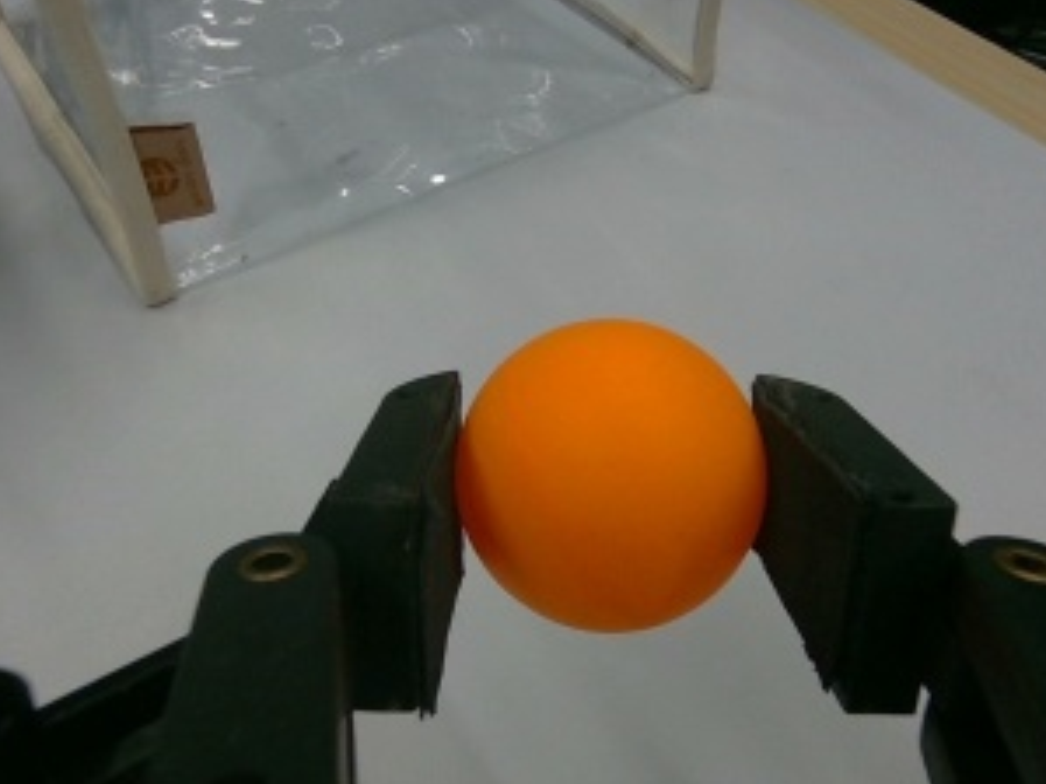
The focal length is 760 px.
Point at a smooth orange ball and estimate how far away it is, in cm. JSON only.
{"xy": [610, 439], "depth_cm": 7.3}
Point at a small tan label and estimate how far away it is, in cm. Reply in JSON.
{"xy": [166, 145], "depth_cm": 21.9}
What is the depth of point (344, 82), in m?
0.330
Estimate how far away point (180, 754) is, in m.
0.047
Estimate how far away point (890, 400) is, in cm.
24.1
